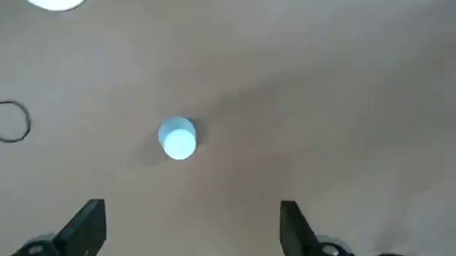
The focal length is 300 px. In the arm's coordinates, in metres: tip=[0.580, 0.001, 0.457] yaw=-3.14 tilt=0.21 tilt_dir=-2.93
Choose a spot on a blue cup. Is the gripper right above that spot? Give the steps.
Blue cup: pixel (177, 138)
Spot straight below the gripper: (164, 114)
Error right in the image: about 0.021 m
Error up in the image: about -0.034 m
Image right, in the arm's axes = (cos(yaw), sin(yaw)) = (cos(-3.14), sin(-3.14)) = (-1.000, -0.002)
Image up, in the arm's axes = (-sin(yaw), cos(yaw)) = (0.002, -1.000)
Move = error right * image right + error up * image up = 0.021 * (-1.000, -0.002) + (-0.034) * (0.002, -1.000) = (-0.021, 0.034) m
Target = tip + move = (0.580, 0.001) + (-0.021, 0.034) = (0.559, 0.035) m
Distance to move = sqrt((-0.021)^2 + 0.034^2) = 0.040 m
Lined up (within 0.02 m)? 0.040 >= 0.02, so no
